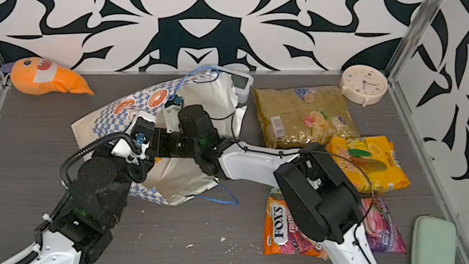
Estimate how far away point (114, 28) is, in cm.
116.8
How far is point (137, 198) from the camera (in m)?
0.799
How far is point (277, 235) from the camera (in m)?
0.891
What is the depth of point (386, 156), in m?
0.982
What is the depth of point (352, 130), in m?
1.063
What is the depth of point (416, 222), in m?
0.916
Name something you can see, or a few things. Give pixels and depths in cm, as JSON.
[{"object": "gold snack bag", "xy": [286, 116], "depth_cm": 107.4}, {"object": "beige alarm clock", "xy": [362, 85], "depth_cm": 117.2}, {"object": "orange plush toy", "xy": [29, 75], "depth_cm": 112.4}]
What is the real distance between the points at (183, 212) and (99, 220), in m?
0.369
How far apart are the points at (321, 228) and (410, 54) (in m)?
0.816
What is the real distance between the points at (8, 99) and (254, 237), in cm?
80.3
